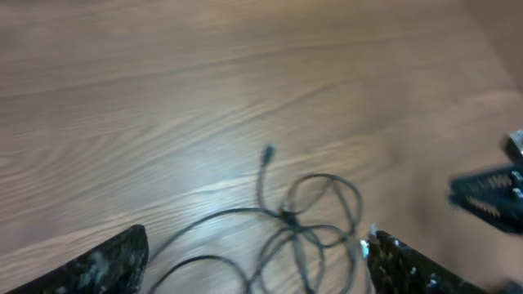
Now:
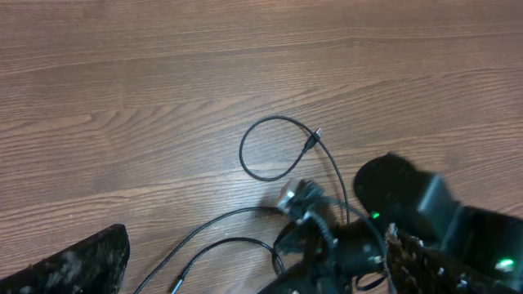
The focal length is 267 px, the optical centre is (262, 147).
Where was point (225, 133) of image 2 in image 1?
[171, 157]
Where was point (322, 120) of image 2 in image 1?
[271, 131]
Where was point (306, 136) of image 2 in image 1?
[256, 150]
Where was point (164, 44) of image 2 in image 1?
[94, 69]
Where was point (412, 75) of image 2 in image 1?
[351, 78]
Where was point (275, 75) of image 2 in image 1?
[219, 91]
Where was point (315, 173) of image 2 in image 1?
[271, 185]
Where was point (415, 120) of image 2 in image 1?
[359, 120]
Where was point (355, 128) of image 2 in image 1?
[304, 135]
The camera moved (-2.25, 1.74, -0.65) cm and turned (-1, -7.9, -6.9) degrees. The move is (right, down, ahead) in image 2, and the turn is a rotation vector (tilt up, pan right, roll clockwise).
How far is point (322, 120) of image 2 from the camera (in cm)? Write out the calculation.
Same point in image 1: (271, 131)
Lens distortion: small
With the camera's turn undone = (271, 131) rotated by (1, 7.9, 6.9) degrees = (310, 130)
Disparity in x = 310 - 322 = -12 px
Pixels from centre = 310 - 262 = 48 px
Depth = (focal length · move right - pixels from centre · move ahead) / disparity = (267 · (-2.25) - 48 · (-0.65)) / (-12) = (-600.75 - (-31.2)) / (-12) = -569.55 / (-12) = 47.5 cm
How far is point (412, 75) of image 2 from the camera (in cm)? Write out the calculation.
Same point in image 1: (351, 78)
Lens distortion: small
With the camera's turn undone = (351, 78) rotated by (1, 7.9, 6.9) degrees = (403, 83)
Disparity in x = 403 - 412 = -9 px, too small to triangulate
Depth ≈ 54.2 cm
